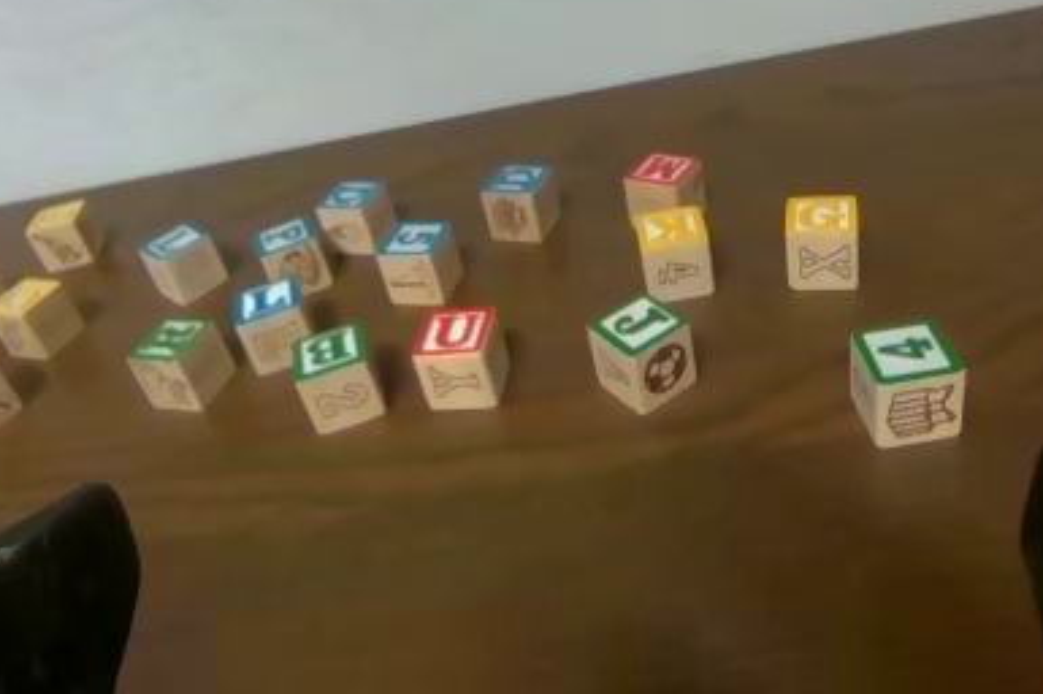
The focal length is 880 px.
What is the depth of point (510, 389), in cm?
37.3
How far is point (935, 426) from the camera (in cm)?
30.4
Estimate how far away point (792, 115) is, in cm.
53.8
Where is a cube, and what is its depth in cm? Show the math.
Pixel: (908, 375)
Endpoints: (899, 325), (918, 443)
Size in pixels = sqrt((918 - 899)**2 + (443 - 325)**2) = 120 px
Actual size ~ 4.1 cm
Distance from the camera = focal length * actual size / size in pixels = 880 * 4.1 / 120 = 30.1 cm
